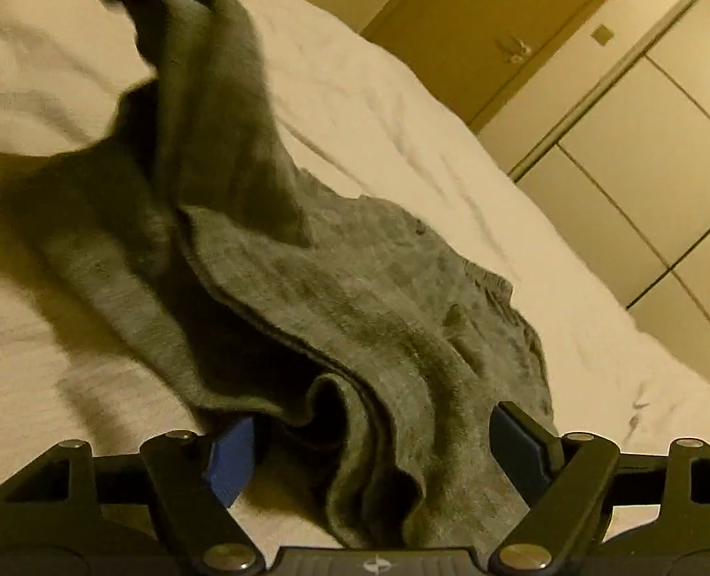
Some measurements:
How far off is the point at (153, 392) from whoever took this picture? Tell me briefly.

From where the picture was taken, the point at (153, 392) is about 5.6 inches away.

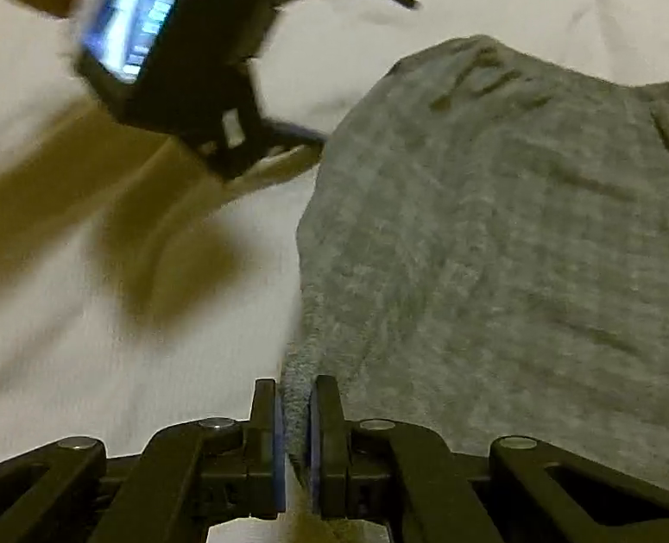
How far off is the point at (460, 311) from whoever took this picture? Tell me briefly.

From where the picture was taken, the point at (460, 311) is about 11.8 inches away.

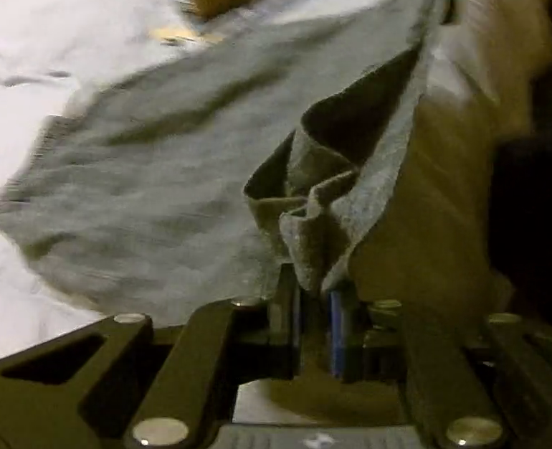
How far off is the point at (67, 394) from whoever took this picture? Tell me briefly.

From where the picture was taken, the point at (67, 394) is about 2.7 inches away.

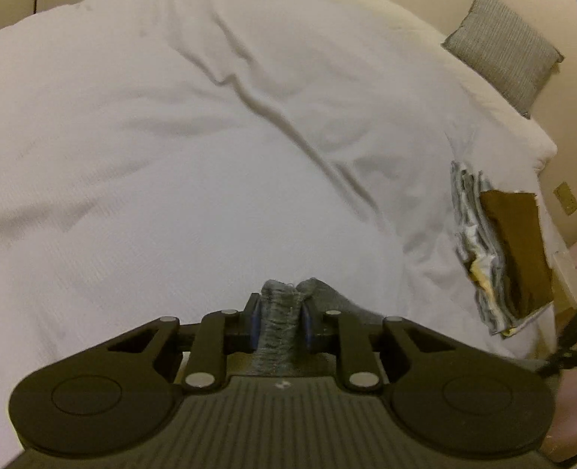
How far off is the point at (468, 275) from whoever took this picture? Tell me briefly.

From where the picture was taken, the point at (468, 275) is about 10.5 inches away.

